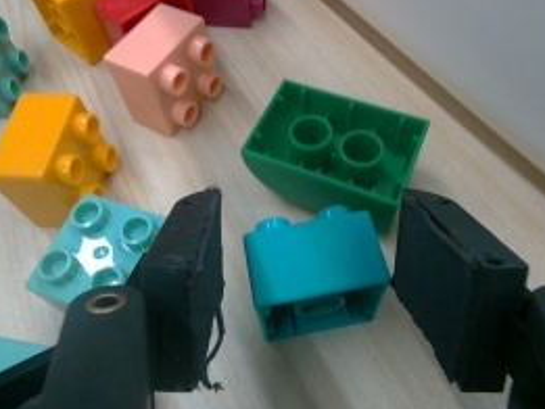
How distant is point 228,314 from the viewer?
0.133 meters

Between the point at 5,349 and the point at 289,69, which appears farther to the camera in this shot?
the point at 289,69

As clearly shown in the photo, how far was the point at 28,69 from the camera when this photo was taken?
0.618 feet

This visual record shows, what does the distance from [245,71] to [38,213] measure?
0.308ft

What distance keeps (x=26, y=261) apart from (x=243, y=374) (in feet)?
0.262

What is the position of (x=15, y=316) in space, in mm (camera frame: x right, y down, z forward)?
(-78, 34, 137)

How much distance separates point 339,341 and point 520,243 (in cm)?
6.4

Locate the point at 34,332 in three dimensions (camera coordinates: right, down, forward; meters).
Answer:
(-0.070, 0.038, 0.134)

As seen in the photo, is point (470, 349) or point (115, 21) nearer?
point (470, 349)

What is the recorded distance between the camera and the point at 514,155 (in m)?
0.155

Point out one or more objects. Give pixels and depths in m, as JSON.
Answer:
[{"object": "teal brick", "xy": [314, 270], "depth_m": 0.093}]

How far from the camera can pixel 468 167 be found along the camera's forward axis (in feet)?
0.504

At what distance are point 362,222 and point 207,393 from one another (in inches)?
2.53

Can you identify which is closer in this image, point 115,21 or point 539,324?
point 539,324

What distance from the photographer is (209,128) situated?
0.557 ft

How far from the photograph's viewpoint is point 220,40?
19.4cm

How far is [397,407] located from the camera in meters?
0.118

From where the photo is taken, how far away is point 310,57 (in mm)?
185
